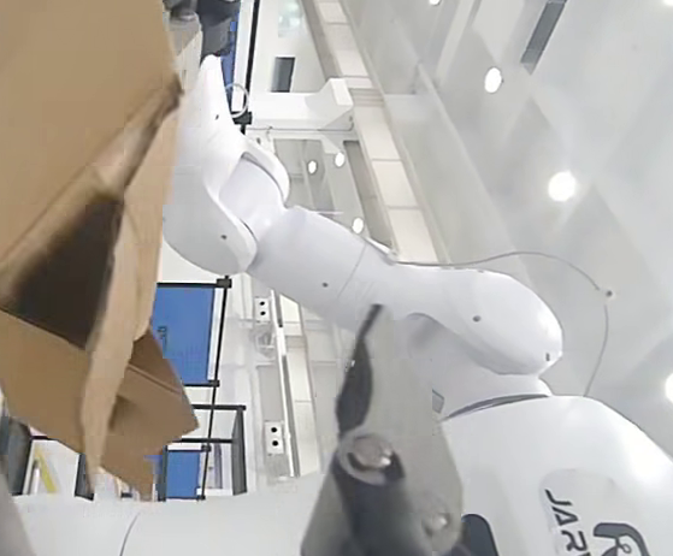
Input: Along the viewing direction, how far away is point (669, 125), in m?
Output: 4.66 meters
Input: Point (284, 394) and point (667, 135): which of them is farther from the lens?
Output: point (284, 394)
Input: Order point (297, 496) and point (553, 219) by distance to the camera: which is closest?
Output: point (297, 496)
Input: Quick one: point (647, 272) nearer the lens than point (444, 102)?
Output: yes
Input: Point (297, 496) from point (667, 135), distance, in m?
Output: 4.90 meters
